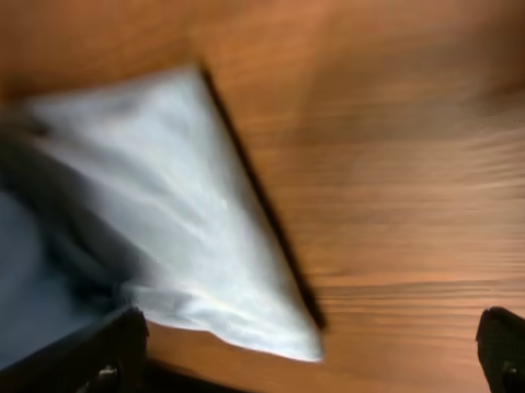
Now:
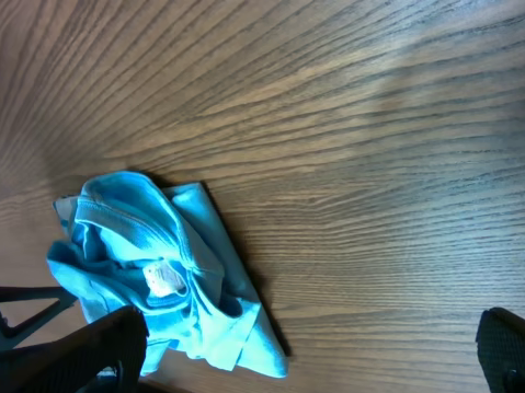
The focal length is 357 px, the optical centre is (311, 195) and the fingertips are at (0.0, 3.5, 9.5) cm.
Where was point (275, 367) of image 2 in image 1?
[309, 349]
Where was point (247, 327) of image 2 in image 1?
[268, 303]
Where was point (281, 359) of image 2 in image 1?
[315, 339]
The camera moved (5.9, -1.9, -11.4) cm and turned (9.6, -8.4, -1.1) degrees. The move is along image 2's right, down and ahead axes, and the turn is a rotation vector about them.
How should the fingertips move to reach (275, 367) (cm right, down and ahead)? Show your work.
In image 1: (309, 349)
Lens distortion: small
Corrected for the turn = (309, 349) rotated by (-9.6, 8.4, 1.1) degrees = (360, 429)
Disparity in x = 360 - 275 = 85 px
Pixels from centre = 360 - 311 = 49 px
Depth = (focal length * move right - pixels from centre * move ahead) / disparity = (357 * 5.9 - 49 * (-11.4)) / 85 = (2106.3 - (-558.6)) / 85 = 2664.9 / 85 = 31.4 cm
Right of the camera = (x - centre x) * depth / focal length = (275 - 311) * 31.4 / 357 = -3.2 cm
Down from the camera = (y - centre y) * depth / focal length = (367 - 195) * 31.4 / 357 = 15.1 cm
Offset = (right, down, depth) - fingertips = (-3.2, 15.1, 31.4) - (0.0, 3.5, 9.5) = (-3.2, 11.6, 21.9) cm
Would the fingertips close on that exact spot? no
